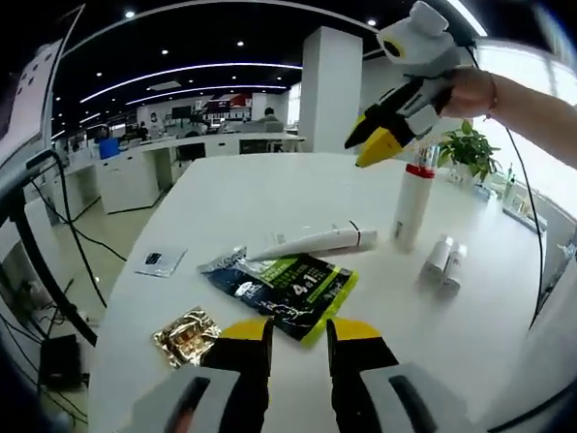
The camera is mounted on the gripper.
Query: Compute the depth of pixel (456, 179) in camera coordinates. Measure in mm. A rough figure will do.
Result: It's roughly 805 mm from the lens.
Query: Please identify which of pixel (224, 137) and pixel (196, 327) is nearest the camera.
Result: Pixel (196, 327), it seems.
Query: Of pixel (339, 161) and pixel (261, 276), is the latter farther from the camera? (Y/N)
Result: N
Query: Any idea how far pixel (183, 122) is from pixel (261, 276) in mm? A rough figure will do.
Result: My estimate is 5417 mm.
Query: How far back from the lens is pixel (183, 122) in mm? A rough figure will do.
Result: Maybe 4279 mm.
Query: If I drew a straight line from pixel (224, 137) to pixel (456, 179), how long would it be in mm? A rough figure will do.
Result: It comes to 2202 mm.
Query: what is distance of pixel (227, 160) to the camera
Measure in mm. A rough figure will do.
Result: Pixel (227, 160) sits about 879 mm away.
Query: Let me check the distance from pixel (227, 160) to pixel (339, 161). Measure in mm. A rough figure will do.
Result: Close to 523 mm.
